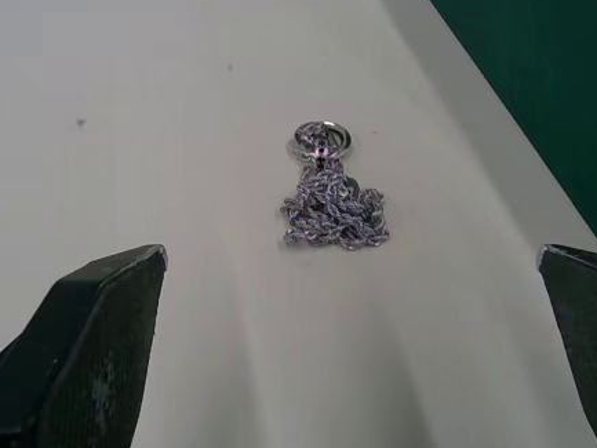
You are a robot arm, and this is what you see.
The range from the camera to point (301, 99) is 0.20 metres.
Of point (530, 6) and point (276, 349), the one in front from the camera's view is point (276, 349).
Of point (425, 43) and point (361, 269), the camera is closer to point (361, 269).
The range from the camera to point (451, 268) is 0.16 metres.
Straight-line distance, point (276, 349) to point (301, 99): 0.10 metres.
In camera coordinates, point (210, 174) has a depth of 0.18 metres.
